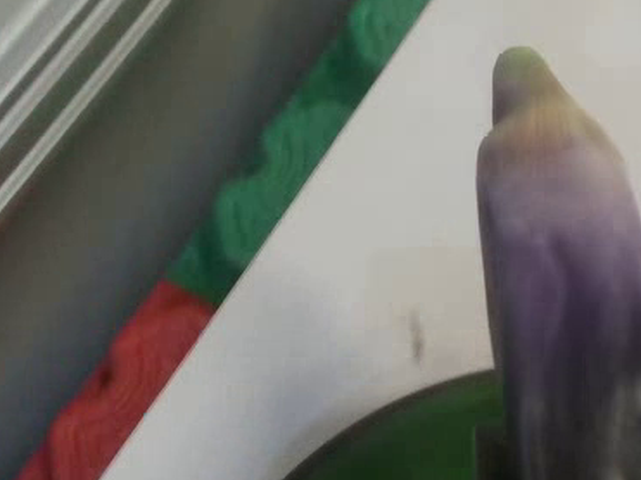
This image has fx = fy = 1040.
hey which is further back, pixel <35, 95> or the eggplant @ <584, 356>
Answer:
Pixel <35, 95>
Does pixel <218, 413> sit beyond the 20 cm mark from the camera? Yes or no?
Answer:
Yes
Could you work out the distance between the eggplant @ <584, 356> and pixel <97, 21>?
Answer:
36.6 cm
